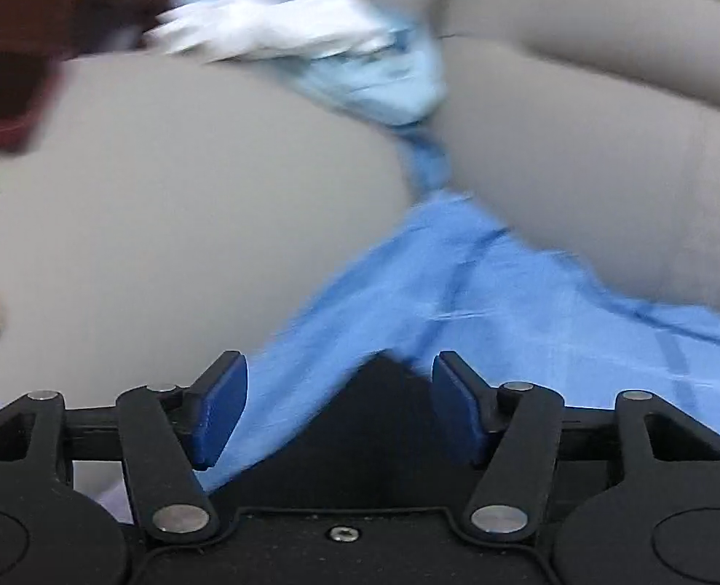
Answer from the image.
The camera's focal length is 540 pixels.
**Question:** Tell me the depth offset from the point at 38,68 to the point at 702,64.
**Answer:** From the camera, the point at 702,64 is more distant than the point at 38,68 by 7.6 in.

**Question:** At what distance from the camera does the point at 456,390 appear?
**Answer:** Along the camera's viewing axis, the point at 456,390 is 4.7 in out.

**Question:** Looking at this photo, what's the depth of the point at 620,37?
**Answer:** Seen from the camera, the point at 620,37 lies at a depth of 21.4 in.

**Question:** Estimate the camera's range to the point at 287,298.
**Answer:** Measured from the camera, the point at 287,298 is 14.9 in away.

**Question:** Let me know the depth of the point at 321,115.
**Answer:** The estimated depth of the point at 321,115 from the camera is 20.3 in.

**Question:** Guess how far the point at 537,95 is from the lens.
**Answer:** The photo places the point at 537,95 at a depth of 22.9 in.

